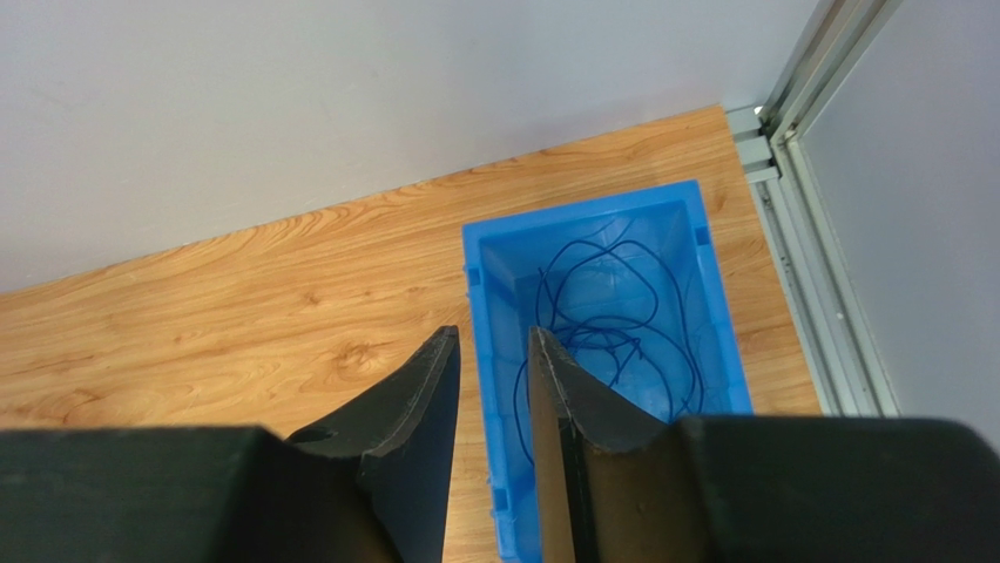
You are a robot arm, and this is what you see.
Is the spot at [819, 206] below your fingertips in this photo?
No.

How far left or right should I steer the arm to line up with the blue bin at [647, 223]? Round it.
Should be 10 centimetres to the right.

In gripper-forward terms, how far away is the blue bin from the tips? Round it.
It's 16 centimetres.

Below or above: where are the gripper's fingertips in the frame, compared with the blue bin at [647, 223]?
The gripper's fingertips appear below the blue bin at [647, 223] in the frame.

